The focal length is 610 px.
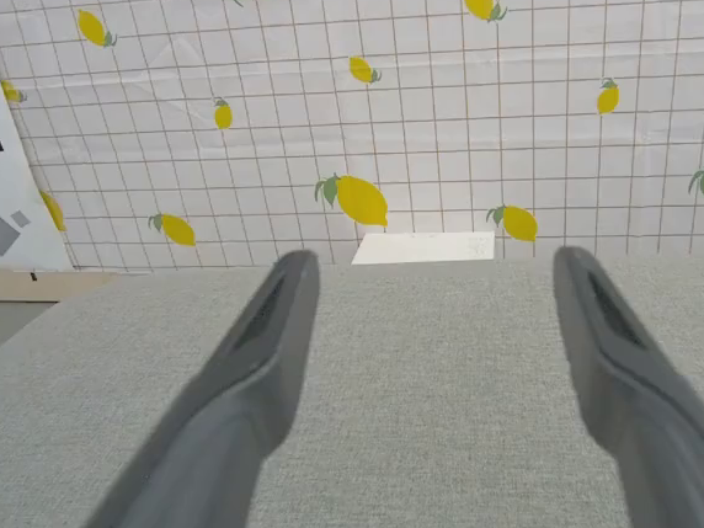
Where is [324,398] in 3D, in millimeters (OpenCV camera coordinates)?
(-15, 75, 347)

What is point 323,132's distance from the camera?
97.9 centimetres

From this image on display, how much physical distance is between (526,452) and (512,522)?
39 millimetres

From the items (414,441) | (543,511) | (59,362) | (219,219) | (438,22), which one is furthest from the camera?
(219,219)

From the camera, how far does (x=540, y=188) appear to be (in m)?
0.95

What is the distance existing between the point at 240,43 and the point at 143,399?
70.2 cm

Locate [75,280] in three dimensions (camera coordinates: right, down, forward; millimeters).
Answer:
(-542, 29, 1248)

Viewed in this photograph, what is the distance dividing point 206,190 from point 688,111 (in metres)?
0.80

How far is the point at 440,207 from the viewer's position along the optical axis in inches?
39.51

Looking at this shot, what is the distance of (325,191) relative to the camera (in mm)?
1032

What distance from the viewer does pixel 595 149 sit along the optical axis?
2.941 feet

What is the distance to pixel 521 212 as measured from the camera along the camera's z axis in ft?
3.20

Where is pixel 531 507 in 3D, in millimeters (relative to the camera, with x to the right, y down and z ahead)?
(77, 105, 259)

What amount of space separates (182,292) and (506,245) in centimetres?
64.5

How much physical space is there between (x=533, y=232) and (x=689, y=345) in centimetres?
67.3

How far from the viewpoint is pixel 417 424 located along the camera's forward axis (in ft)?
1.03

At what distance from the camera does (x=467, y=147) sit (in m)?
0.94

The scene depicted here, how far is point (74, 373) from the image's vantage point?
0.42 metres

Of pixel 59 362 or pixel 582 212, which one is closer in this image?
pixel 59 362

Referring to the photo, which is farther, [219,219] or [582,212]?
[219,219]

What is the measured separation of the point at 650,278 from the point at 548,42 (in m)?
0.55

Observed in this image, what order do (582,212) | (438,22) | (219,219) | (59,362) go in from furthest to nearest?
(219,219) > (582,212) > (438,22) > (59,362)

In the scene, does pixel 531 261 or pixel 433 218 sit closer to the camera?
pixel 531 261
